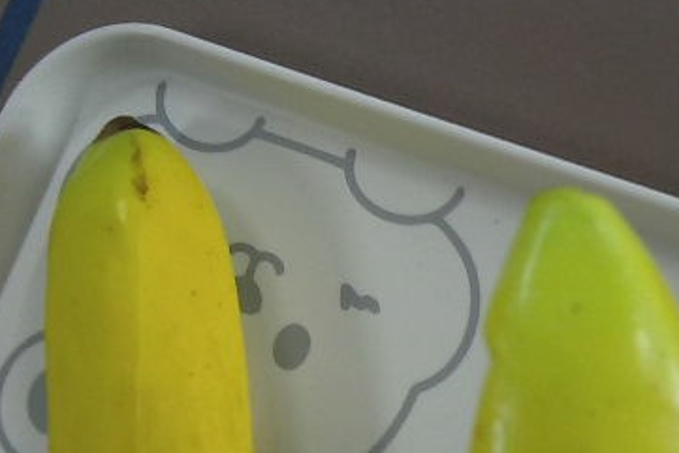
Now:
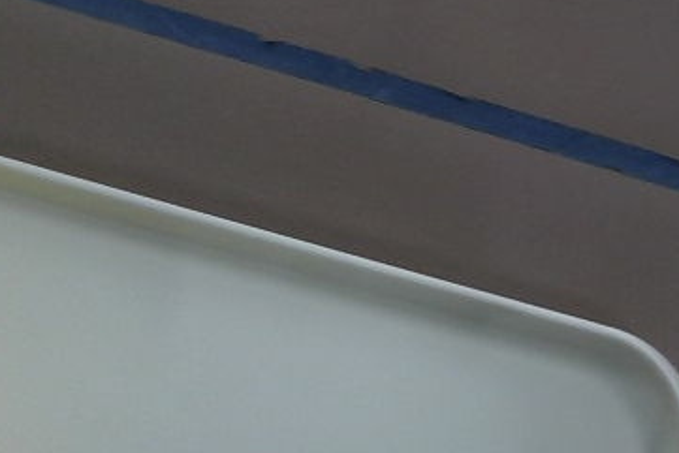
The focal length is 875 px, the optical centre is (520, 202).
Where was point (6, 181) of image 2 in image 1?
[531, 178]
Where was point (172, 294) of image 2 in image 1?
out of view
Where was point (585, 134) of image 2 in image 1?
out of view
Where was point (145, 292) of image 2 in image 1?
out of view
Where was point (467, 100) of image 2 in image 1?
out of view
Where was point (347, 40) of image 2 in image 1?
out of view
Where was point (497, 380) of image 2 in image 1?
out of view
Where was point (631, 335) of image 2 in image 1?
out of view
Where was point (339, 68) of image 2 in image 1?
out of view
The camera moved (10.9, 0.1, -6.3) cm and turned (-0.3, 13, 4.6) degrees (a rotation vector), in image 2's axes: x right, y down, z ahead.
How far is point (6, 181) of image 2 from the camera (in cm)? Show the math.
Match in image 1: (531, 178)
Lens distortion: small
With the camera's turn undone = (531, 178) rotated by (0.3, -13, -4.6) degrees = (328, 180)
Shift in x = 328 - 6 = 322 px
Pixels from centre = 328 - 520 = -192 px
Depth = (focal length * move right - pixels from centre * move ahead) / shift = (875 * 10.9 - (-192) * (-6.3)) / 322 = (9537.5 - 1209.6) / 322 = 8327.9 / 322 = 25.9 cm
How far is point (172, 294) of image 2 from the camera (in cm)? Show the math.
Match in image 1: out of view, so can't triangulate
Depth by eye: about 25.6 cm
